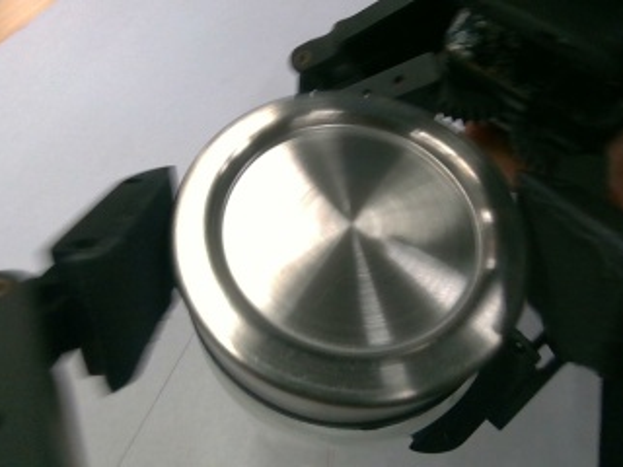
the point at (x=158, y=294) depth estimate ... 8.9 cm
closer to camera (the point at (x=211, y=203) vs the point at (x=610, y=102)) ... the point at (x=211, y=203)
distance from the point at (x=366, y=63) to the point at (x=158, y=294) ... 11.6 cm
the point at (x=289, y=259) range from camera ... 8.3 cm
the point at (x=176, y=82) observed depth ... 33.8 cm
